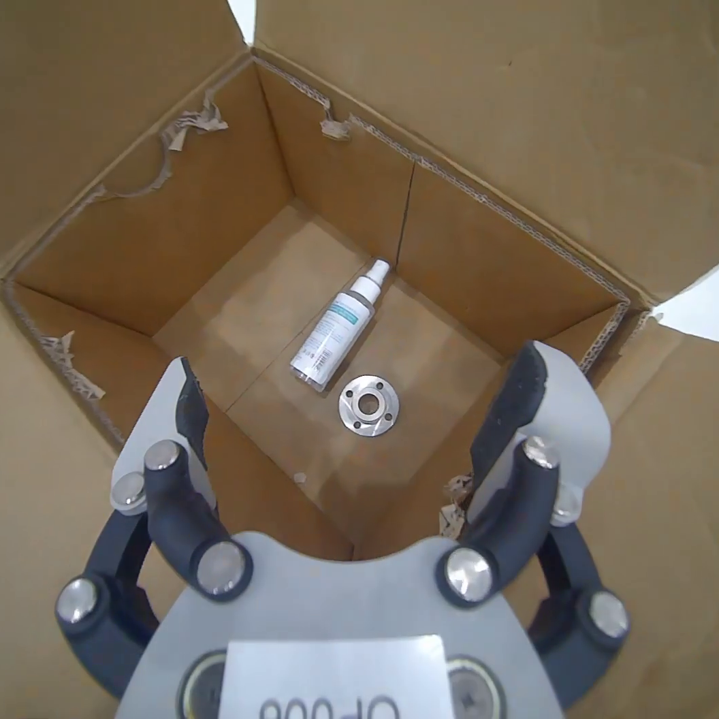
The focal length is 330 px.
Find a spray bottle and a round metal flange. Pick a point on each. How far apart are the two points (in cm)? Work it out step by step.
Spray bottle: at (337, 329), depth ~ 29.1 cm
Round metal flange: at (369, 404), depth ~ 31.0 cm
Offset across the image ~ 7.6 cm
Depth offset = 31.0 - 29.1 = 1.9 cm
Straight-line distance = sqrt(offset across the image**2 + depth offset**2) = sqrt(7.6**2 + 1.9**2) = 7.8 cm
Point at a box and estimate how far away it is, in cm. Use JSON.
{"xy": [131, 203], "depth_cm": 22.7}
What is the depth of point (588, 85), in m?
0.128
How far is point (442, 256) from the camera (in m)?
0.254
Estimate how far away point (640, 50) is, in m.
0.111
